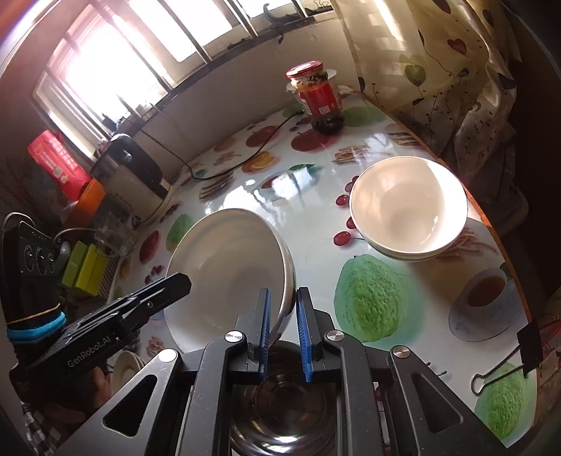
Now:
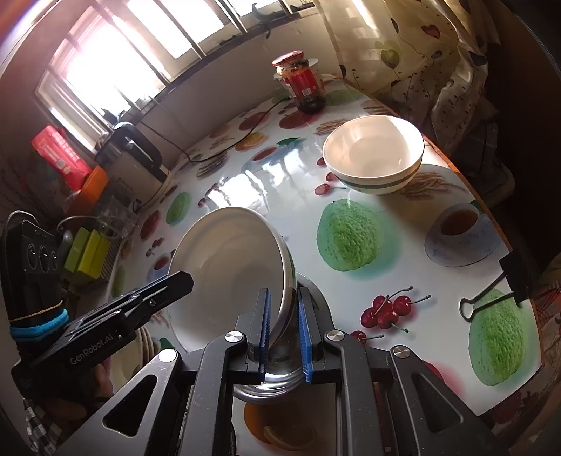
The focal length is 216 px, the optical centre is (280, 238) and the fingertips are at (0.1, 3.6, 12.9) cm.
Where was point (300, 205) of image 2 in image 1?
[316, 255]
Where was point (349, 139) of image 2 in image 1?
[380, 186]
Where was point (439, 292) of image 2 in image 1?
[455, 368]
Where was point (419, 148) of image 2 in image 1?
[462, 211]
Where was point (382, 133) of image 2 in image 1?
[416, 180]
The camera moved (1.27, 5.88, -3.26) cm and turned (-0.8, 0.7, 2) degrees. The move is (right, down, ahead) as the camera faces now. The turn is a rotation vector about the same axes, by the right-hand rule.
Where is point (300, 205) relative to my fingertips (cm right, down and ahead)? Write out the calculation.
Same point in image 1: (316, 255)
Lens distortion: small
Without the rotation = (316, 255) rotated by (0.8, -0.7, -2) degrees = (314, 251)
Parallax in y = 251 − 205 = 46 px
Pixels from centre = 251 − 238 = 13 px
Depth = (focal length × move down − pixels from centre × move ahead) ÷ parallax = (216 × 5.88 − 13 × (-3.26)) ÷ 46 = (1270.08 − (-42.38)) ÷ 46 = 1312.46 ÷ 46 = 28.5 cm
Right of the camera ≈ 2.7 cm
Down from the camera ≈ -4.5 cm
Offset = (right, down, depth) − fingertips = (2.7, -4.5, 28.5) − (0.1, 3.6, 12.9) = (2.6, -8.1, 15.6) cm
If I closed now, would that point be between the fingertips? no
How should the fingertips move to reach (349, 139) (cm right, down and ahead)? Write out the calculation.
Same point in image 1: (380, 186)
Lens distortion: too large to triangulate
Estimated depth ≈ 22.8 cm
Right of the camera ≈ 8.2 cm
Down from the camera ≈ -11.8 cm
Offset = (right, down, depth) − fingertips = (8.2, -11.8, 22.8) − (0.1, 3.6, 12.9) = (8.1, -15.4, 9.9) cm
If I closed now, would that point be between the fingertips? no
